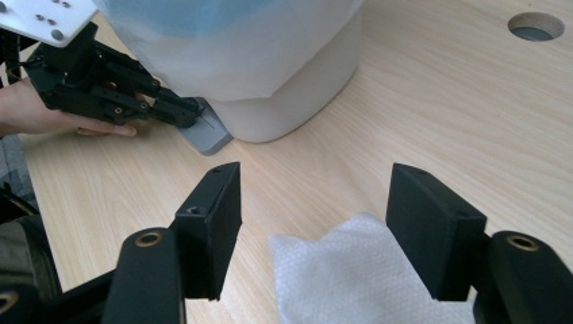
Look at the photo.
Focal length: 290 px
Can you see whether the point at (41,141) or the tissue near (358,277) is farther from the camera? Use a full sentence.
Seen from the camera, of the point at (41,141) and the tissue near (358,277) the further one is the point at (41,141).
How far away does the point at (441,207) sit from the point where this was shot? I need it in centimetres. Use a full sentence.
In camera coordinates, the point at (441,207) has a depth of 7.3 centimetres.
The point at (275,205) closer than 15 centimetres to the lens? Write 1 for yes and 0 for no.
0
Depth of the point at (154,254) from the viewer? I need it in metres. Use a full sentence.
From the lens, the point at (154,254) is about 0.060 metres away.
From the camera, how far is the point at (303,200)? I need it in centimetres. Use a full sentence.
The range from the camera to the point at (303,200) is 25.3 centimetres.
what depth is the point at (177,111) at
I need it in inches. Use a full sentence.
The point at (177,111) lies at roughly 11.3 inches from the camera.
